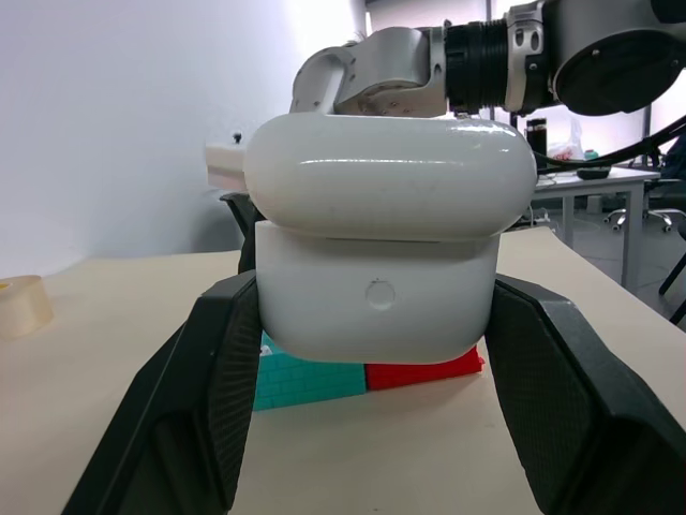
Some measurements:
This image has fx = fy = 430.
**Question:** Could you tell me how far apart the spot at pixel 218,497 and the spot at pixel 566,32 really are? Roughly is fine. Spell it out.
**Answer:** Twenty-nine centimetres.

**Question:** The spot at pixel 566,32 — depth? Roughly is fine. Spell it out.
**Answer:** Twenty-five centimetres.

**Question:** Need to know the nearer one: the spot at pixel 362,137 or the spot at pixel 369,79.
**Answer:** The spot at pixel 362,137.

